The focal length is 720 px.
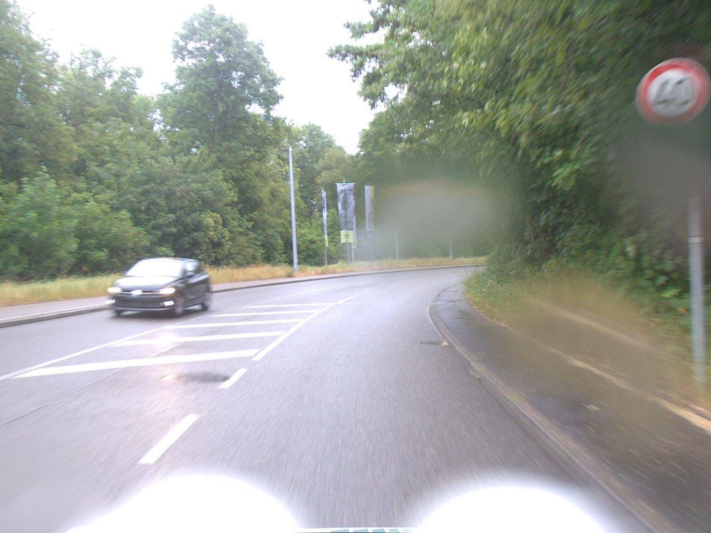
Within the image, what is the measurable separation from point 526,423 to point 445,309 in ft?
44.6

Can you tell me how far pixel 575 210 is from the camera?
13.8m

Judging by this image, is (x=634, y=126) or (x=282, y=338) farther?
(x=282, y=338)

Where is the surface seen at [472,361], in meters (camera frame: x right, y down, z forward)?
(1.73, 1.33, 10.60)

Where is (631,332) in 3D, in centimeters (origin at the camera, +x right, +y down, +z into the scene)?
(416, 94, 1086)

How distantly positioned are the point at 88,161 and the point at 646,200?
128 feet

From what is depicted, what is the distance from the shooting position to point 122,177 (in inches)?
1653

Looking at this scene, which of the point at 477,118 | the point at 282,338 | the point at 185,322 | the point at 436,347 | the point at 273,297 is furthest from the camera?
the point at 273,297

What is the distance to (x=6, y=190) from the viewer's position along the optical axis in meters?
30.7

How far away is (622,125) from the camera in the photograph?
8578 millimetres

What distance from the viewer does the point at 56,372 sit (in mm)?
9253

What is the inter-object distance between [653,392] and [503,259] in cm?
1879

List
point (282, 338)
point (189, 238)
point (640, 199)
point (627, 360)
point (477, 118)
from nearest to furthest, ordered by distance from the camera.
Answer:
point (627, 360) < point (640, 199) < point (477, 118) < point (282, 338) < point (189, 238)

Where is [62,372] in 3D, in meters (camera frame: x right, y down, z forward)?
(-3.81, 1.32, 9.30)

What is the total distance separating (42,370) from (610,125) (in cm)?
830

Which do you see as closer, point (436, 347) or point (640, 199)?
point (640, 199)

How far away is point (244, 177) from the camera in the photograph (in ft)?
171

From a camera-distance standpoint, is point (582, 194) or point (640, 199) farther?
point (582, 194)

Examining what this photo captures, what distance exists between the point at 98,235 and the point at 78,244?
4.43 ft

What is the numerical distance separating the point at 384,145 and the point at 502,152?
38.0 ft

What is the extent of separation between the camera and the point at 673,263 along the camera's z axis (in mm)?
10302

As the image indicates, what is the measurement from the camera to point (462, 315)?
18.0m

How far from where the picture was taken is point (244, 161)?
53660 millimetres
